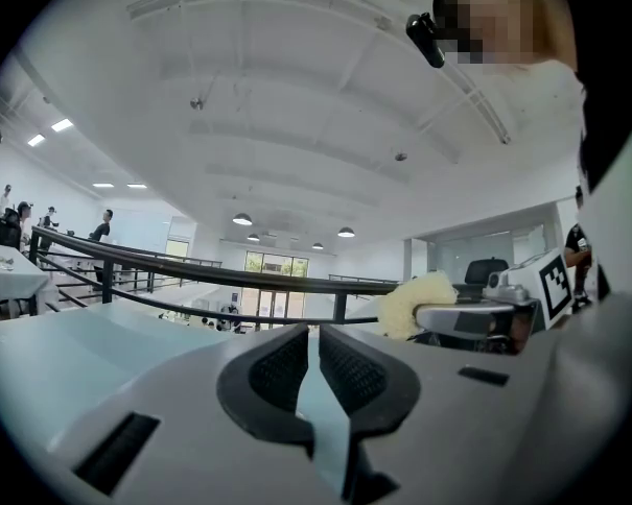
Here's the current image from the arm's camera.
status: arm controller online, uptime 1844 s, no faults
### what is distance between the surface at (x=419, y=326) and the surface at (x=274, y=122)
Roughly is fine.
12 ft.

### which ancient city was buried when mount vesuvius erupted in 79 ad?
pompeii was buried by that eruption, along with nearby towns like herculaneum.

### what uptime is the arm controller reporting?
1844 s

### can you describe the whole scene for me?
a black two-jawed gripper sits in front of a pale tabletop, with a fluffy yellowish thing and a black-and-white square marker over on the right. behind that is a dark railing, and a large bright room with a white ceiling, hanging lamps and glass doors at the back. a few people are around on the left, and someone is partly visible at the right edge with their face blurred out.

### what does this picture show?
it's a wide-angle view from behind a black gripper, looking over a pale surface into a big white room with a dark railing and a few people.

